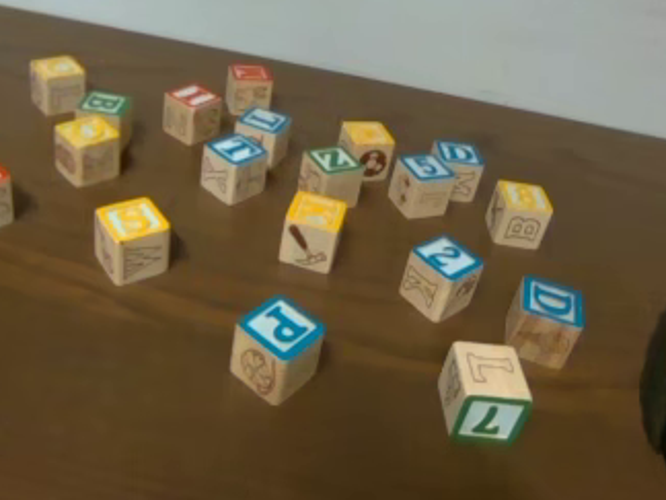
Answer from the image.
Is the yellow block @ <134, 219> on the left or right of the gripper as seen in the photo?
left

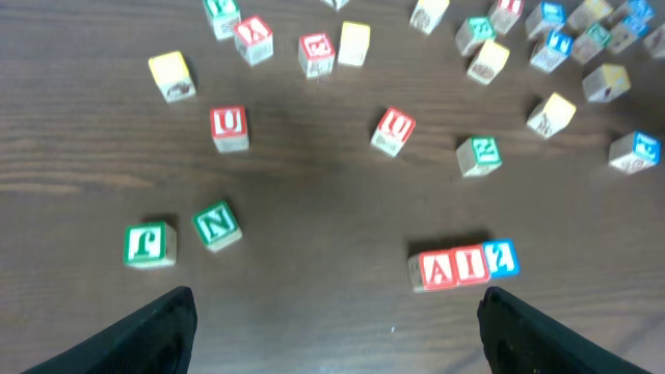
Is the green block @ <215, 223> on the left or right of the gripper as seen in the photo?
left

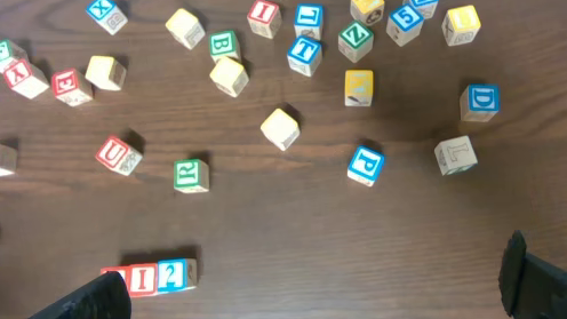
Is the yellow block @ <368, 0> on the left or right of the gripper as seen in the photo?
right

